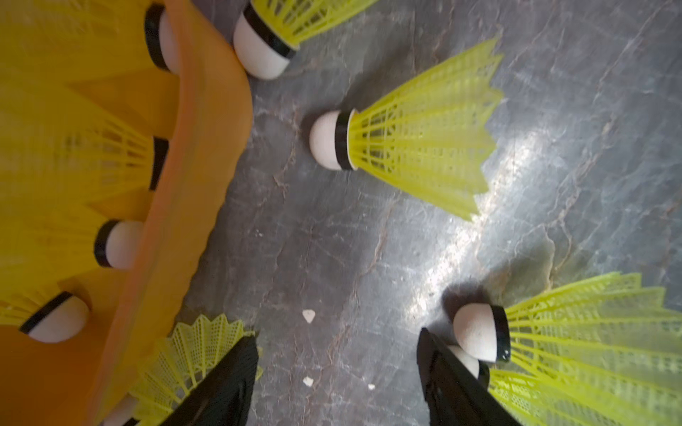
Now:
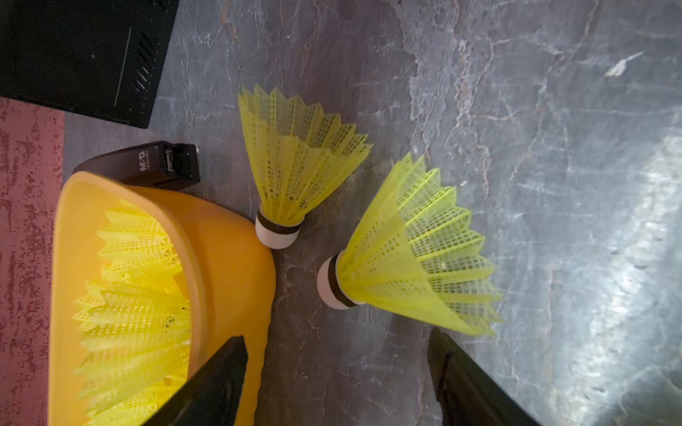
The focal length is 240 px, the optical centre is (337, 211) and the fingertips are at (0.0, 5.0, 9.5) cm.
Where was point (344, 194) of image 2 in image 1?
[350, 37]
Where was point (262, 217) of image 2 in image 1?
[253, 14]
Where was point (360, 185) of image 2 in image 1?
[371, 31]
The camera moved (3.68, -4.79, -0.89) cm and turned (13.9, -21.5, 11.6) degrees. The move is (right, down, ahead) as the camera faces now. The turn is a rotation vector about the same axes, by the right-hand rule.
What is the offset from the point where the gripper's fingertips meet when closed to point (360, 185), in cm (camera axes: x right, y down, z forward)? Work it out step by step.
Match in image 1: (371, 31)
Lens distortion: small
Corrected for the turn = (371, 31) rotated by (-13.9, 21.5, -11.6) degrees = (428, 86)
Shift in y = 86 - 185 = -99 px
Pixels from centre = 86 - 211 = -125 px
Depth = (focal length * move down - pixels from centre * move ahead) / shift = (240 * (-4.79) - (-125) * (-0.89)) / (-99) = (-1149.6 - 111.25) / (-99) = -1260.85 / (-99) = 12.7 cm
Right of the camera = (x - centre x) * depth / focal length = (360 - 337) * 12.7 / 240 = 1.2 cm
Down from the camera = (y - centre y) * depth / focal length = (185 - 211) * 12.7 / 240 = -1.4 cm
From the fingertips = (right, down, depth) - fingertips = (1.2, -1.4, 12.7) - (0.0, 5.0, 9.5) = (1.2, -6.4, 3.2) cm
Would the fingertips close on that exact spot? no
